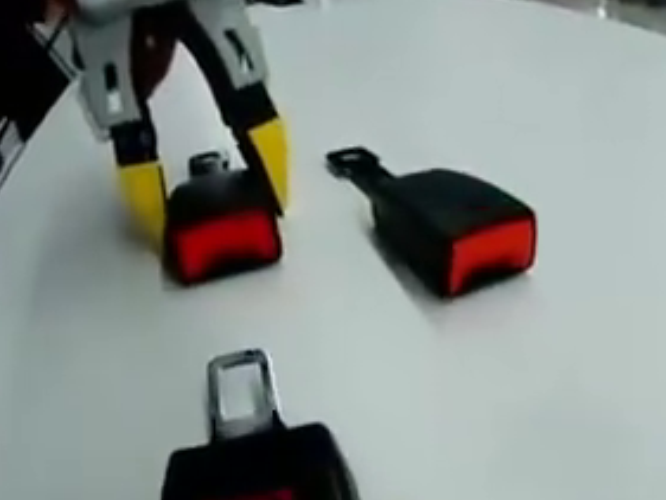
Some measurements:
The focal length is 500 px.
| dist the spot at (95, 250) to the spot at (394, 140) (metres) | 0.211 |
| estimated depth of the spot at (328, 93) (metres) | 0.462 |
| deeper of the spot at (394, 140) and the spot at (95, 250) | spot at (394, 140) |
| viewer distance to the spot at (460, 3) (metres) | 1.046 |
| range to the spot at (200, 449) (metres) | 0.121 |
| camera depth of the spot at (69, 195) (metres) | 0.333 |
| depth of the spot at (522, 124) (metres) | 0.366 |
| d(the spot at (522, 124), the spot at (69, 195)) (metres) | 0.349 |
